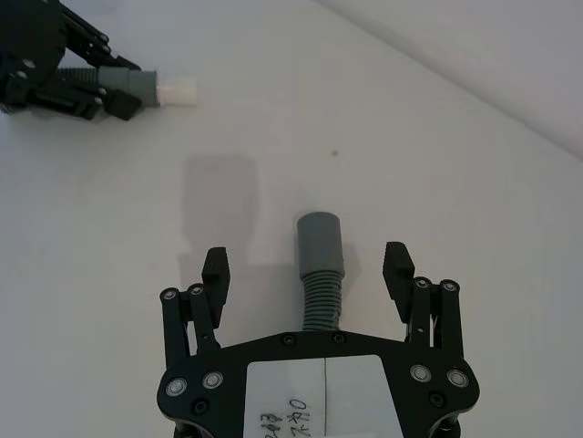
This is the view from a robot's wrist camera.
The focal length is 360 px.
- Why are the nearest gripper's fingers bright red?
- They aren't red; they're black.
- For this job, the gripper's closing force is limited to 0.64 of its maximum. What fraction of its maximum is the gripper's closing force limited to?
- The closing force is limited to 0.64 of its maximum.
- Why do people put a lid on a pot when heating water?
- A lid keeps heat in, so the water boils sooner.
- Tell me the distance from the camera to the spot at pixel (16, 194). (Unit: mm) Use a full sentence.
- Measured from the camera, the spot at pixel (16, 194) is 251 mm away.
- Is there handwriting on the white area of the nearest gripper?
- Yes, there is.
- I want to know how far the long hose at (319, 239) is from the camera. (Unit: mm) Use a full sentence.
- Measured from the camera, the long hose at (319, 239) is 234 mm away.
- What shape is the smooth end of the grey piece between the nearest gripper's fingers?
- It is shaped like a cylinder.
